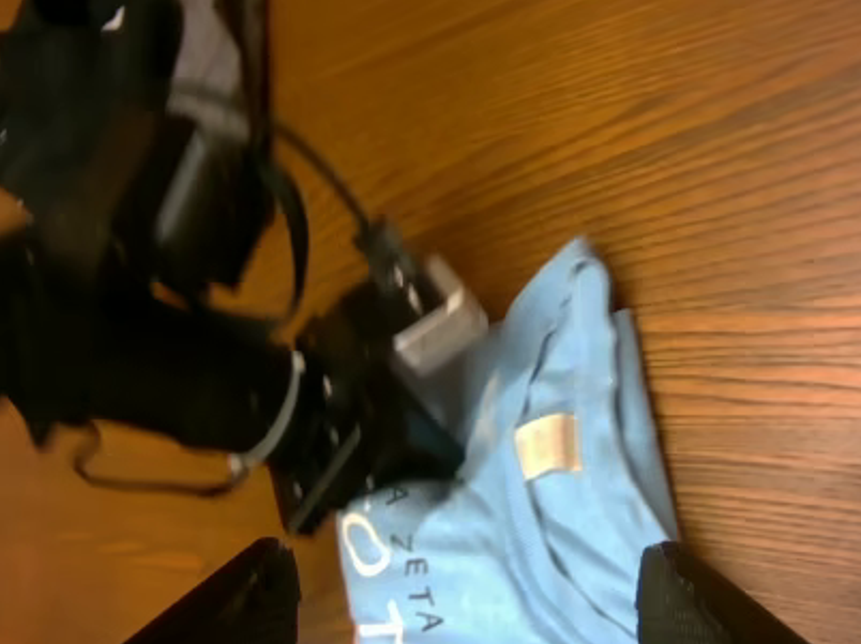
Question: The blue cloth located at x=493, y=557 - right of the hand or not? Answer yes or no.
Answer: Yes.

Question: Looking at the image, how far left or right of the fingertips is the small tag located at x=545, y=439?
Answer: Right: 3.8 cm.

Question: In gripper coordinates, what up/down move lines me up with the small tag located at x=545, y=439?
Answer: Down: 12.4 cm.

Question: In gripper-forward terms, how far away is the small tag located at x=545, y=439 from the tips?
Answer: 21.7 cm.

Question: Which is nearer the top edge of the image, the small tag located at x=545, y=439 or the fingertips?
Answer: The small tag located at x=545, y=439.

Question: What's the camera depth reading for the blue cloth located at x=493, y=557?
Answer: 34.8 cm.

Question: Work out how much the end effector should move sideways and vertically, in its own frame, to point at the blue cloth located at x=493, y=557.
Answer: Right: 1.3 cm; down: 18.0 cm.

